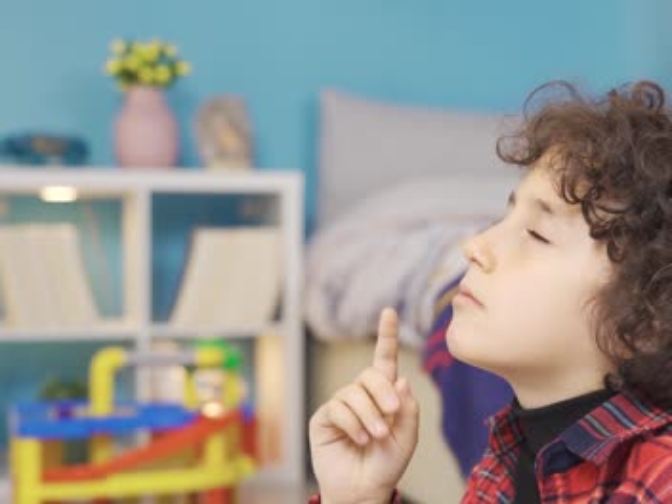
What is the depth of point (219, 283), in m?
3.12
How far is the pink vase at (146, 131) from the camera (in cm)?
323.0
